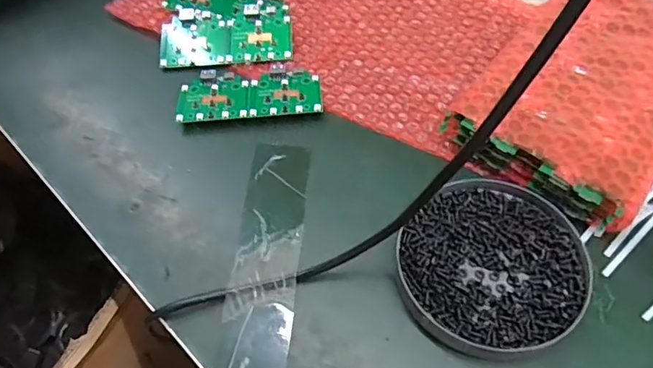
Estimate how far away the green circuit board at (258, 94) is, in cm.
42.1
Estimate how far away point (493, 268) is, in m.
0.311
